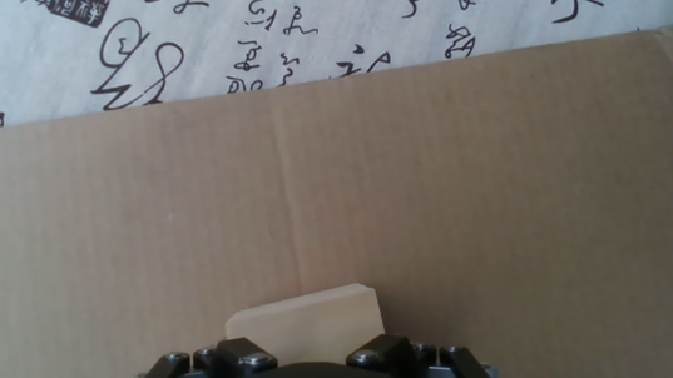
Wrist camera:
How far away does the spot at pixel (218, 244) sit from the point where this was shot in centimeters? 28.3 centimeters.
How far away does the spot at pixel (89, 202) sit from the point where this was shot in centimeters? 28.2 centimeters.
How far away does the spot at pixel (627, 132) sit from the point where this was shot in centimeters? 30.3 centimeters.
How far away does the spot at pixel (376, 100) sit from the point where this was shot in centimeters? 29.8 centimeters.
